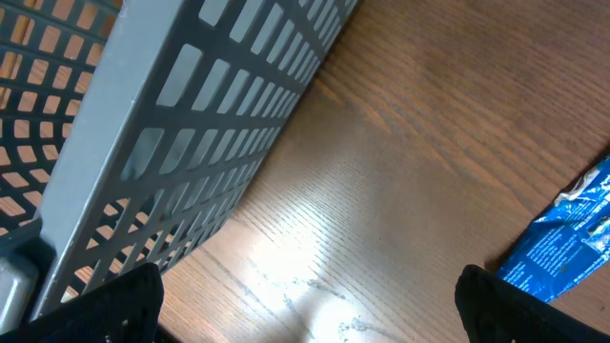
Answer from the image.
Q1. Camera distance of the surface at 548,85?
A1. ~28.5 centimetres

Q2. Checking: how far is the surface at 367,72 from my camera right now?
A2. ~32.6 centimetres

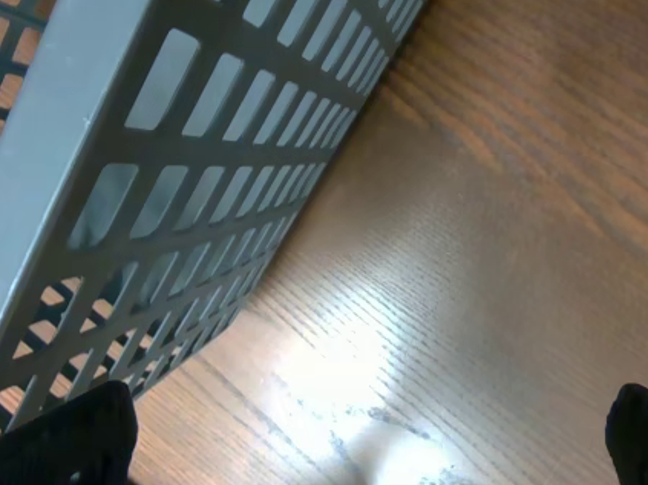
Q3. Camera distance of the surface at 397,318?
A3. ~35.1 centimetres

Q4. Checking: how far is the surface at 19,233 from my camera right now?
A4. ~10.6 centimetres

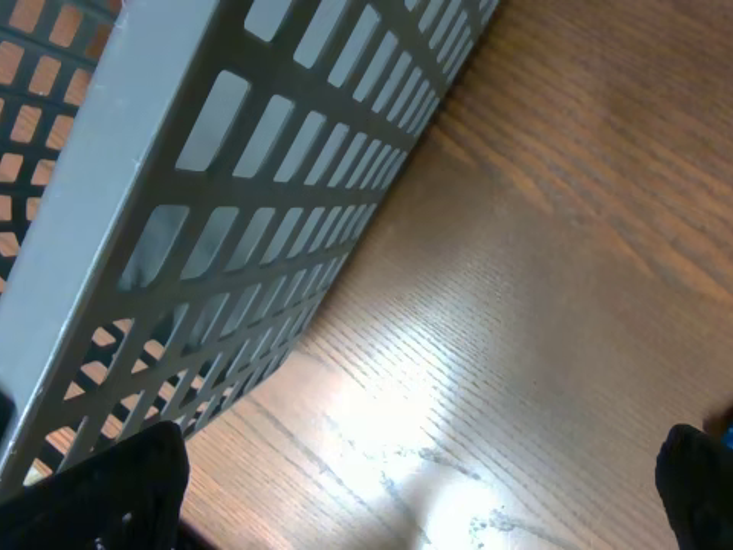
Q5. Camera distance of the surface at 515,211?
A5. ~32.3 centimetres

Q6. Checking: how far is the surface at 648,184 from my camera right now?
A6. ~29.2 centimetres

